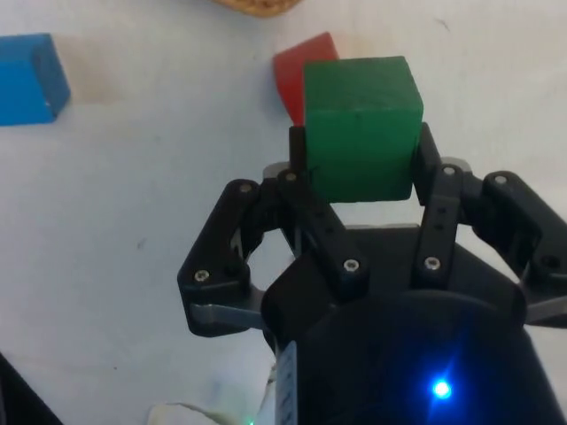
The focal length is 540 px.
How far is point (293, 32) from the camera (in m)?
0.42
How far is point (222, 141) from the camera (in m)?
0.47
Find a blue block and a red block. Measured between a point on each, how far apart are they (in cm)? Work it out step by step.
Blue block: pixel (31, 78), depth ≈ 38.2 cm
Red block: pixel (287, 76), depth ≈ 39.2 cm
Gap in the image plane ≈ 18.0 cm
Depth gap = 39.2 - 38.2 = 1.0 cm
Total distance = sqrt(gap in the image plane^2 + depth gap^2) = sqrt(18.0^2 + 1.0^2) = 18.0 cm
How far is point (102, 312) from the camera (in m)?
0.61
